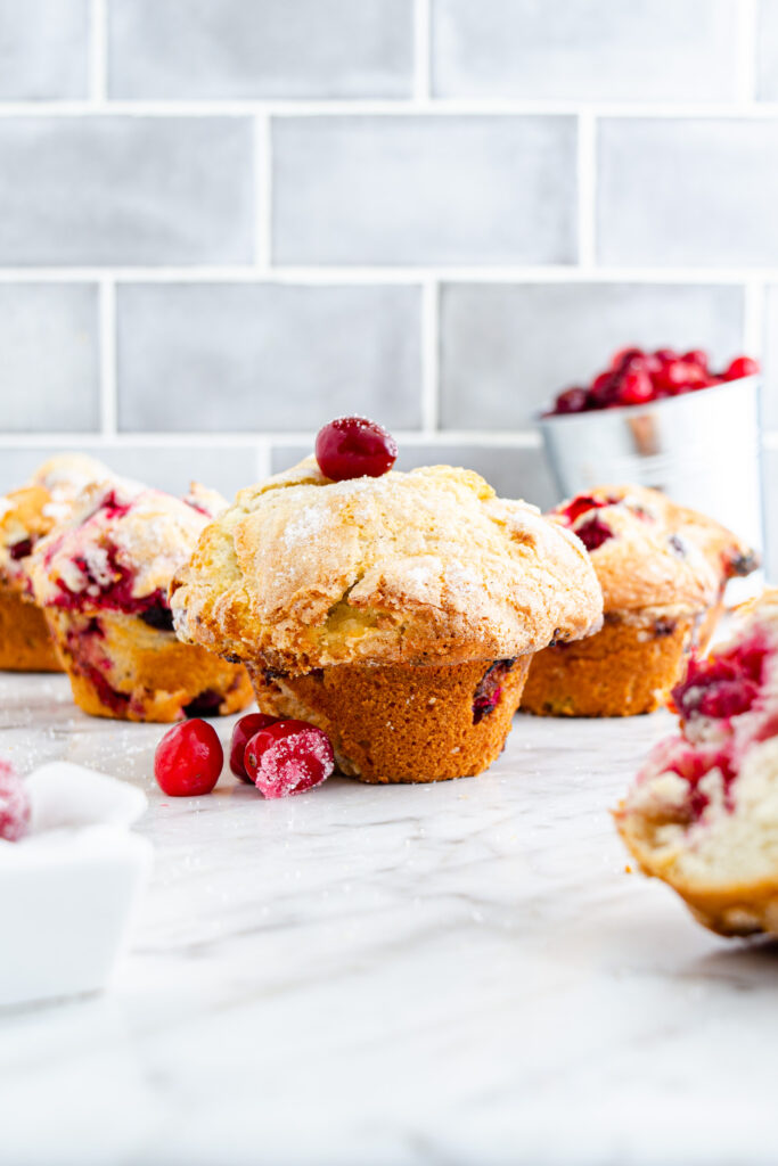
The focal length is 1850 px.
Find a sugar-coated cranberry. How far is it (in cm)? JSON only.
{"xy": [288, 758], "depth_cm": 44.3}
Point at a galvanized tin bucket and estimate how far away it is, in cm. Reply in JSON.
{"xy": [673, 456], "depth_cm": 63.5}
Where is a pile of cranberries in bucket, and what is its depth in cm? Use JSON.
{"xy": [648, 380], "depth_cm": 64.3}
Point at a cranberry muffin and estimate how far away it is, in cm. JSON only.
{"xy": [389, 613], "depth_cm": 43.0}
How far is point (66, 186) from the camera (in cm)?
71.7
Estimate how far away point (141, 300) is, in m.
0.718
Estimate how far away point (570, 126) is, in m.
0.717
